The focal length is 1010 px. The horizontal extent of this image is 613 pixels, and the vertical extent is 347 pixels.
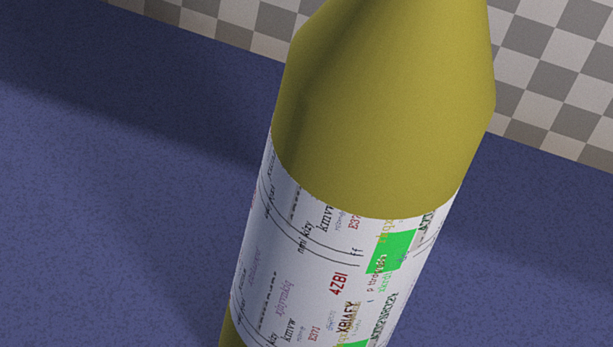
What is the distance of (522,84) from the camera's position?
0.634m

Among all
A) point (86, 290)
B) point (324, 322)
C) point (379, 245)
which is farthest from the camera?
point (86, 290)

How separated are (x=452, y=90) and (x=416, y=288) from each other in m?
0.225

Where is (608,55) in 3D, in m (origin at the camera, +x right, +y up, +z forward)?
(0.181, 0.071, 0.603)

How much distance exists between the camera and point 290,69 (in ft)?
1.141

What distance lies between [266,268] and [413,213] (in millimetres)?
73

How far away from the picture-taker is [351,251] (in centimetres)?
37.2

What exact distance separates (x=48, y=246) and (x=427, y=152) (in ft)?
0.803

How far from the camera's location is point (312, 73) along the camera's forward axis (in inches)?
13.26

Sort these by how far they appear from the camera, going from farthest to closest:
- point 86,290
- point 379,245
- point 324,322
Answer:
point 86,290 → point 324,322 → point 379,245

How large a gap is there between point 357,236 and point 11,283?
0.671 feet

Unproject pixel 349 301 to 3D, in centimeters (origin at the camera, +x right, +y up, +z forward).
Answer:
(1.7, -5.0, 39.5)

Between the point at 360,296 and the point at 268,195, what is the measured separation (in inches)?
2.13

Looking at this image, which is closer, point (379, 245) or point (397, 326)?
point (379, 245)

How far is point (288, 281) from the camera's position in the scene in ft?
1.299

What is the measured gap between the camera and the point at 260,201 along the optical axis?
1.289ft

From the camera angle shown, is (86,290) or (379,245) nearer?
(379,245)

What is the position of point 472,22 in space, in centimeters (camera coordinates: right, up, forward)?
(5.3, 4.8, 32.2)

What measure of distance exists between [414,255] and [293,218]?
0.050 m

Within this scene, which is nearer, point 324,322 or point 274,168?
point 274,168

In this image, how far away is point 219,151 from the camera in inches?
22.55

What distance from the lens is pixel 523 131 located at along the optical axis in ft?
2.164

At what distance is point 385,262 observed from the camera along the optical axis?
1.242ft
